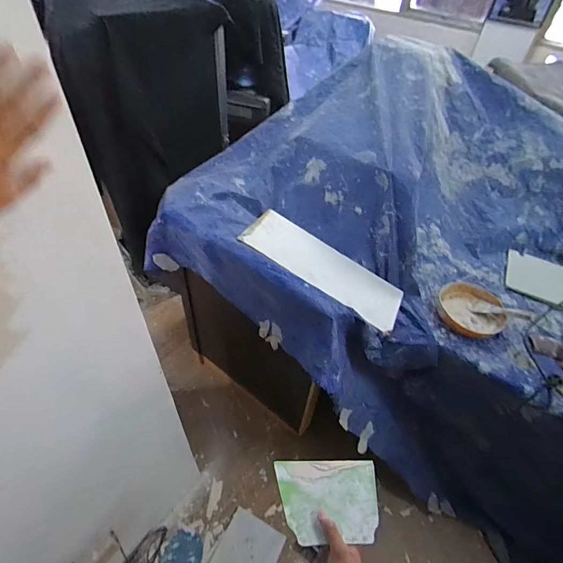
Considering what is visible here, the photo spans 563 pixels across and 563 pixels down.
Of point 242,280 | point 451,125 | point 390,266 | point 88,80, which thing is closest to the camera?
point 242,280

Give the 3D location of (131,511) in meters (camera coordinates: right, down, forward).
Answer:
(-0.577, 0.881, 1.358)

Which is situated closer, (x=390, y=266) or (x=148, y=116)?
(x=390, y=266)

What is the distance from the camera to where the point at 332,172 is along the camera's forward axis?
1209mm

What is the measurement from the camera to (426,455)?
1.42 m

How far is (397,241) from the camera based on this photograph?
1.17m

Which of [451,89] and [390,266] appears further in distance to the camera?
[451,89]

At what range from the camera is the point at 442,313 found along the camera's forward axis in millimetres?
1119

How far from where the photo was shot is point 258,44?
1754mm

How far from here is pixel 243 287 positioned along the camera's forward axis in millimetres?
1084

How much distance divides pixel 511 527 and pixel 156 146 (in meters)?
2.03

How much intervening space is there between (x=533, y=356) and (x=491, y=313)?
16.1 cm

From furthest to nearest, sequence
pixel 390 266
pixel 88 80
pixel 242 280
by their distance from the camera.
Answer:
pixel 88 80 → pixel 390 266 → pixel 242 280

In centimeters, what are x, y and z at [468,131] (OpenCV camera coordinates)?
(76.9, -61.9, 145.6)

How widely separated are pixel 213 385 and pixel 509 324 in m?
1.32

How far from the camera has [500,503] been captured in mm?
1332

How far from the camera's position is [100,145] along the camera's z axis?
148.1 cm

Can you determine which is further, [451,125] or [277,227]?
[451,125]

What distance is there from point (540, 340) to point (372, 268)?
0.54 m

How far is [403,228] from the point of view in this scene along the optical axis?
116.2 centimetres

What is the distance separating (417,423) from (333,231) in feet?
2.64

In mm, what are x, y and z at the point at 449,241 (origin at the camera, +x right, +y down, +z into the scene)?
(640, -154, 1349)

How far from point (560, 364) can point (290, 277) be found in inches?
32.57
